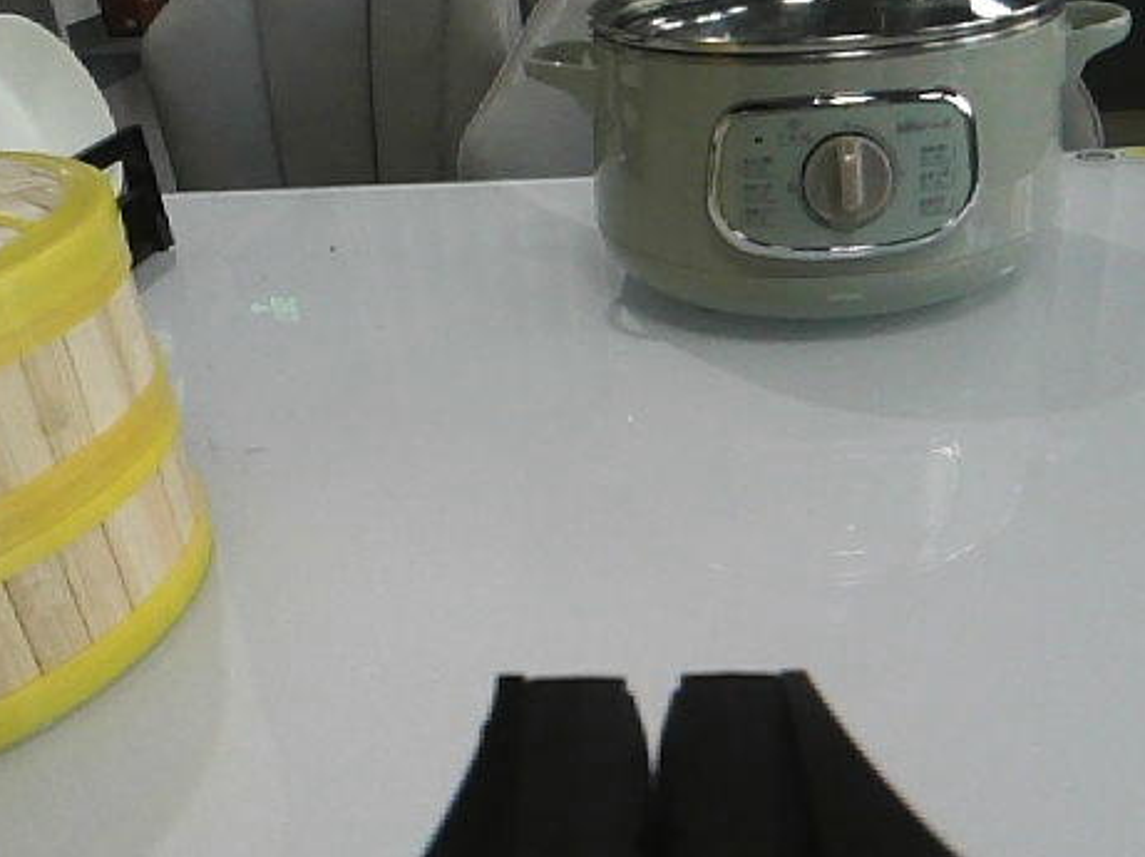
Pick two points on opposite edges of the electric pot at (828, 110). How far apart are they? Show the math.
Physical size ≈ 25.7 cm
Edges: (597, 4), (1046, 224)
Size in pixels = sqrt((1046 - 597)^2 + (224 - 4)^2) = 500 px
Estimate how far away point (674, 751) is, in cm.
10.4
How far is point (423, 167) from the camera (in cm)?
152.1
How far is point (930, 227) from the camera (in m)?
0.556
